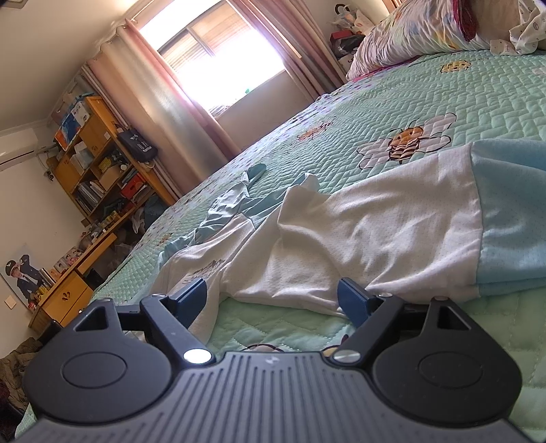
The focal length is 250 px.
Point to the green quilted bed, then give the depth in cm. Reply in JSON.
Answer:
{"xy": [443, 89], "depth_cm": 31.1}

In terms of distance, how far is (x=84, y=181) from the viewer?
2.145m

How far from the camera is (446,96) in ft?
0.930

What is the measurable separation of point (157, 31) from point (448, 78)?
3.157 metres

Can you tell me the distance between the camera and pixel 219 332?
191 mm

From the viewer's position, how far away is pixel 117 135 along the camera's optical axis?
78.51 inches

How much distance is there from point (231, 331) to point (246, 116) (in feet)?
7.934

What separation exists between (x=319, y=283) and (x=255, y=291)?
5.0 cm

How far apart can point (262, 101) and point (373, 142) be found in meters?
2.231

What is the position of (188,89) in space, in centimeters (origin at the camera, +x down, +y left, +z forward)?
(-131.0, 84.8, 219.1)

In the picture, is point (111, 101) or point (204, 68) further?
point (204, 68)

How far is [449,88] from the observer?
0.973ft

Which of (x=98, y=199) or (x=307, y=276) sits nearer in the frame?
(x=307, y=276)

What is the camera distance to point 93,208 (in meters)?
2.244

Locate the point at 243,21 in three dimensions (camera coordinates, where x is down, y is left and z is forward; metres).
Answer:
(-2.417, 0.379, 2.378)

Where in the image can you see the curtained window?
[218,57]

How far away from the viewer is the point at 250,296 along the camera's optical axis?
188 millimetres

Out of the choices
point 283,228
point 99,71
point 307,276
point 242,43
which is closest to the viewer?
point 307,276

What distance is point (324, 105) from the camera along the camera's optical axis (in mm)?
1065
